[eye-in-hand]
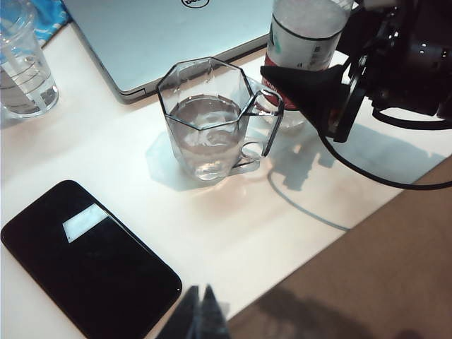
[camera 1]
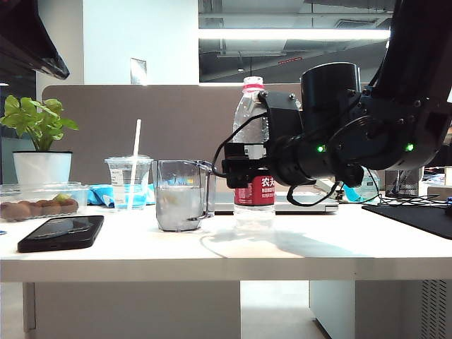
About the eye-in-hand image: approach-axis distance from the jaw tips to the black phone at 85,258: 14.5 cm
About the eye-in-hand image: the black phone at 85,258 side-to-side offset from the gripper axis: 12.1 cm to the left
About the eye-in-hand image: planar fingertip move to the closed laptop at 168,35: 7.6 cm to the left and 3.0 cm up
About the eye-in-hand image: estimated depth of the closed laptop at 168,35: 41.9 cm
